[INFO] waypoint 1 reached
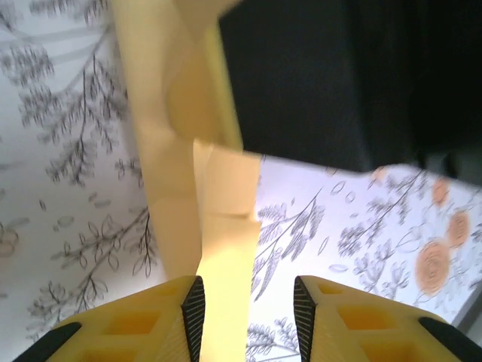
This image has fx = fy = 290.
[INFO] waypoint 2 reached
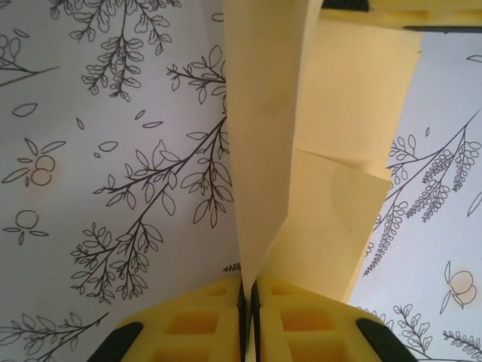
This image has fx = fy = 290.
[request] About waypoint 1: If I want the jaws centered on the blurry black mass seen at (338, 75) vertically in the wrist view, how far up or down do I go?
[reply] In the gripper frame, the vertical correction needed to align with the blurry black mass seen at (338, 75) is 2.5 inches up.
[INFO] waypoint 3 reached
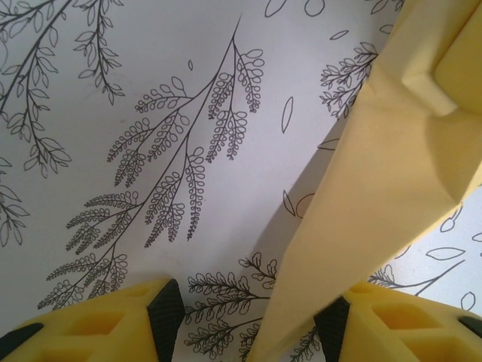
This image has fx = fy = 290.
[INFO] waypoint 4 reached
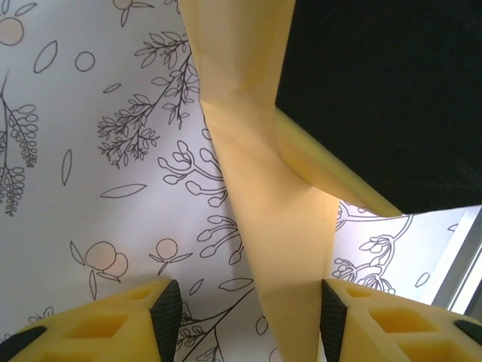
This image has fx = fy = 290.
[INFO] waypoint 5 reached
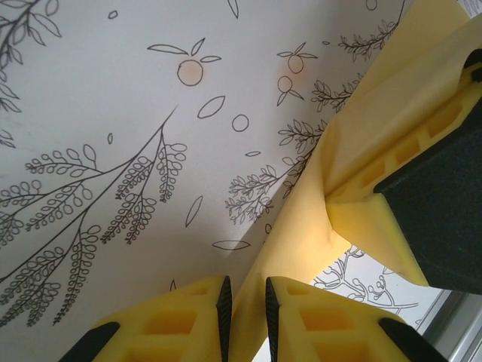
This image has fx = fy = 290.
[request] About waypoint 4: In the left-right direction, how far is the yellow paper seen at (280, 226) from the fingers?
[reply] Measured sideways from the fingers, the position of the yellow paper seen at (280, 226) is 0.4 inches to the right.
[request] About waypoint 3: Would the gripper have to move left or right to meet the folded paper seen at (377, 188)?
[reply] With respect to the fingers, the folded paper seen at (377, 188) is located on the right.
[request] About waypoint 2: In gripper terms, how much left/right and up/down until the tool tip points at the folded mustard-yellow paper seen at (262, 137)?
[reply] Aligning the claw with the folded mustard-yellow paper seen at (262, 137) in the gripper's frame takes 0.2 inches to the right and 1.8 inches up.
